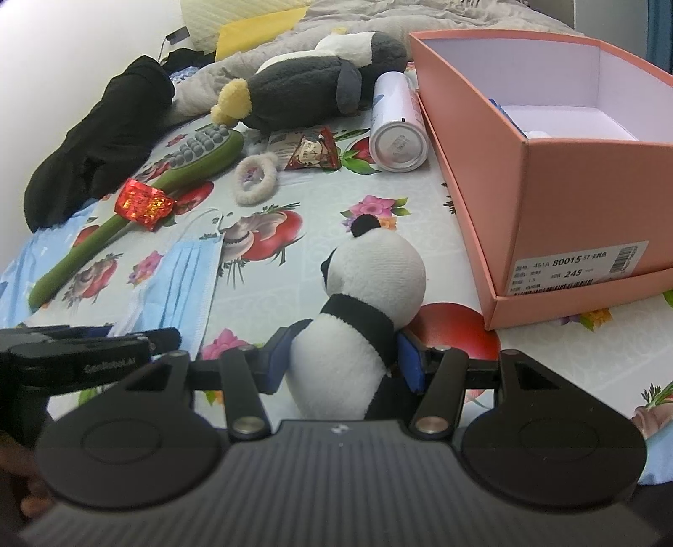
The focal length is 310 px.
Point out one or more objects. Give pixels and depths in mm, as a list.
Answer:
- mask [185,277]: 268 mm
- small panda plush [361,319]: 123 mm
- salmon shoe box [559,197]: 98 mm

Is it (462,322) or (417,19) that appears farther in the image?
(417,19)

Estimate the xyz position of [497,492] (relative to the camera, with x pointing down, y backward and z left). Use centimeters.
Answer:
(3.8, -3.6, -2.6)

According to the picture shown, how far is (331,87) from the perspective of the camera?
356 millimetres

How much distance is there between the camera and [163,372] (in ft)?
0.25

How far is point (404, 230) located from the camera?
0.800ft

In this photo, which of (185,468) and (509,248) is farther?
(509,248)

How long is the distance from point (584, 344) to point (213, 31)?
7.038 ft

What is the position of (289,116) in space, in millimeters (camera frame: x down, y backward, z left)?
(-180, -358, 65)

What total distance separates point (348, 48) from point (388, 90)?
4.73 inches

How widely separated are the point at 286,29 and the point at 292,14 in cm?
17.7

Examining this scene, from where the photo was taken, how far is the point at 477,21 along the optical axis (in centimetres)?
61.2

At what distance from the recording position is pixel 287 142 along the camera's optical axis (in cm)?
37.5

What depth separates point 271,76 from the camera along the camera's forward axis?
0.32 m

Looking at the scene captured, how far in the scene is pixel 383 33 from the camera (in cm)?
38.7

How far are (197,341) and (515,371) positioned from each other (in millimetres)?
212

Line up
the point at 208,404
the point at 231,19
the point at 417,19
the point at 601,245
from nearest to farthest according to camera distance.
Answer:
the point at 601,245 → the point at 208,404 → the point at 417,19 → the point at 231,19

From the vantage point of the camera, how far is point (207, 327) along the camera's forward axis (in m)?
0.22
